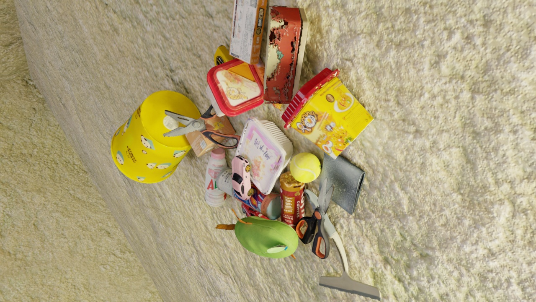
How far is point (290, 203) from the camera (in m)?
0.89
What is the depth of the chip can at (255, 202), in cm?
103.1
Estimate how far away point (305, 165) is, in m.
0.78
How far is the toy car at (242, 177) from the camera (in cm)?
95.4
